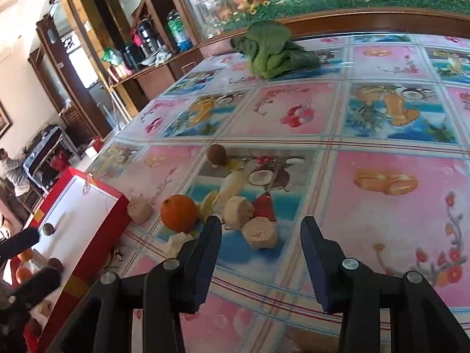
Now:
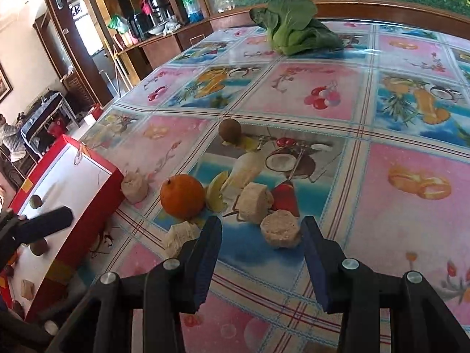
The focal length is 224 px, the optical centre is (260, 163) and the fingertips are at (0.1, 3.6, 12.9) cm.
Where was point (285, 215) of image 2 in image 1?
[262, 221]
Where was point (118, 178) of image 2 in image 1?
[124, 203]
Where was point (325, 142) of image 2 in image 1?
[298, 156]
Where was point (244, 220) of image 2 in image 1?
[230, 228]
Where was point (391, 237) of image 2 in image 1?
[359, 232]
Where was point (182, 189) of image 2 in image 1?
[178, 206]
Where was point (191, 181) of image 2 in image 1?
[186, 200]
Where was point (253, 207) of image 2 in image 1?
[235, 215]
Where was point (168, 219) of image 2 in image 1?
[168, 233]
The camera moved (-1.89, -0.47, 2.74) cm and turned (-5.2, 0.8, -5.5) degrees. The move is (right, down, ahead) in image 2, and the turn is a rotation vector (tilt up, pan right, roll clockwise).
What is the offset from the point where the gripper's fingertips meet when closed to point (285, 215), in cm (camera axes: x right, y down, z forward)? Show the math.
Same point in image 1: (262, 221)
Lens distortion: small
Without the rotation = (262, 221) rotated by (5.2, -0.8, 5.5) degrees = (254, 200)
Shift in x = 254 - 285 = -31 px
Pixels from centre = 254 - 260 = -6 px
Depth = (focal length * move right - pixels from centre * move ahead) / shift = (224 * (-1.89) - (-6) * 2.74) / (-31) = (-423.36 - (-16.44)) / (-31) = -406.92 / (-31) = 13.1 cm
Right of the camera = (x - centre x) * depth / focal length = (285 - 260) * 13.1 / 224 = 1.5 cm
Down from the camera = (y - centre y) * depth / focal length = (215 - 163) * 13.1 / 224 = 3.0 cm
From the fingertips = (right, down, depth) - fingertips = (1.5, 3.0, 13.1) - (0.1, 3.6, 12.9) = (1.4, -0.6, 0.2) cm
Between the fingers? yes
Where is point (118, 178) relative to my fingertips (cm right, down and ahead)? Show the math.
Same point in image 1: (124, 203)
Lens distortion: too large to triangulate
Estimated depth ~ 17.9 cm
Right of the camera ~ -13.3 cm
Down from the camera ~ 1.4 cm
From the fingertips = (right, down, depth) - fingertips = (-13.3, 1.4, 17.9) - (0.1, 3.6, 12.9) = (-13.4, -2.2, 5.0) cm
Between the fingers? no
